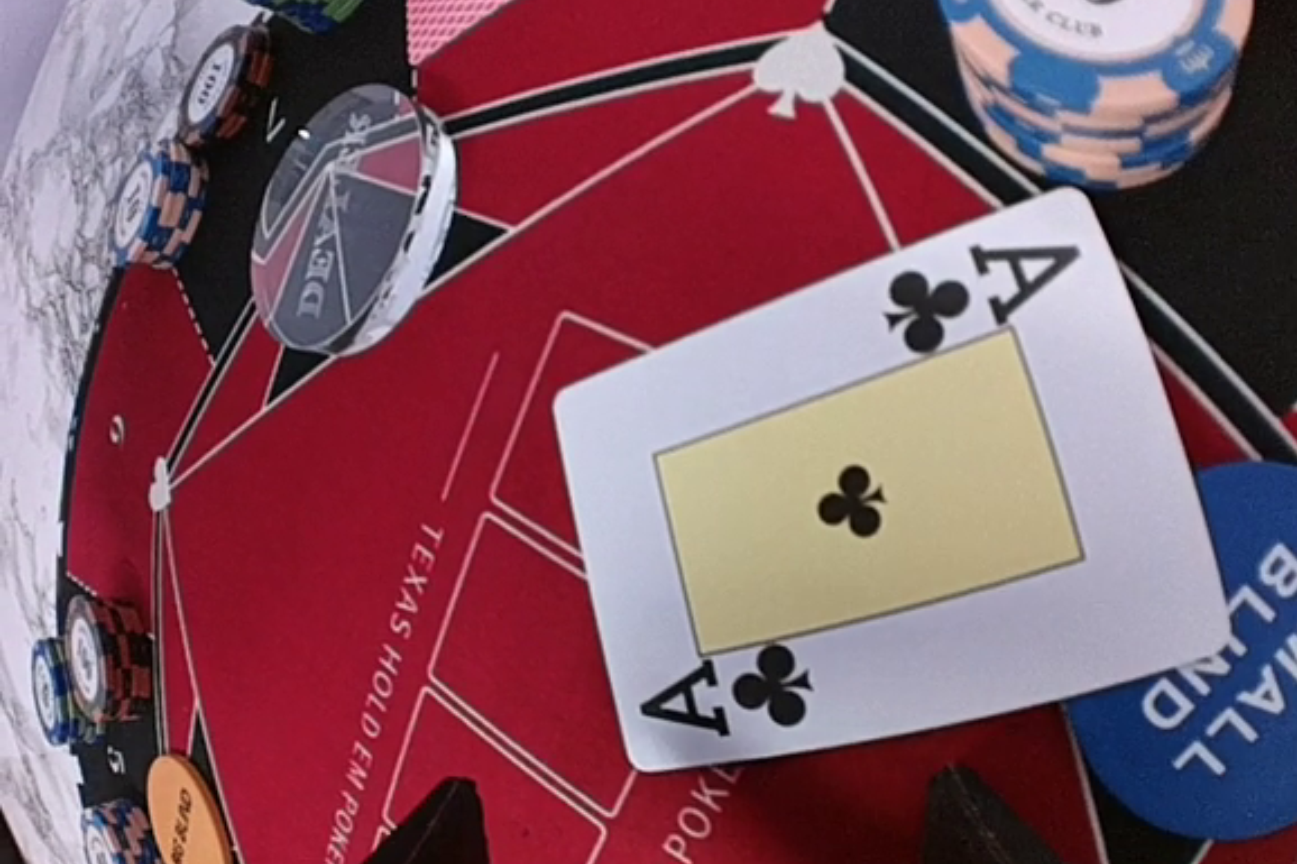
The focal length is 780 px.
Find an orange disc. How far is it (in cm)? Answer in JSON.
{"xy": [187, 822], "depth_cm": 16.9}
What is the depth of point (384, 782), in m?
0.138
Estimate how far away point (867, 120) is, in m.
0.109
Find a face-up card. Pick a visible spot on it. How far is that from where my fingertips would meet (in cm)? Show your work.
Where the fingertips would meet: pixel (708, 817), depth: about 9.4 cm
Face-up card: pixel (889, 503), depth: about 10.1 cm
Forward = object depth - fingertip depth = 10.1 - 9.4 = 0.7 cm
Right of the fingertips: about 2.4 cm
Down from the fingertips: about -4.1 cm
Straight-line distance = sqrt(forward^2 + right^2 + down^2) = sqrt(0.7^2 + 2.4^2 + (-4.1)^2) = 4.8 cm
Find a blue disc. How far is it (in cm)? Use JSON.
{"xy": [1228, 746], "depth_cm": 7.6}
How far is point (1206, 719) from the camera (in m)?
0.077
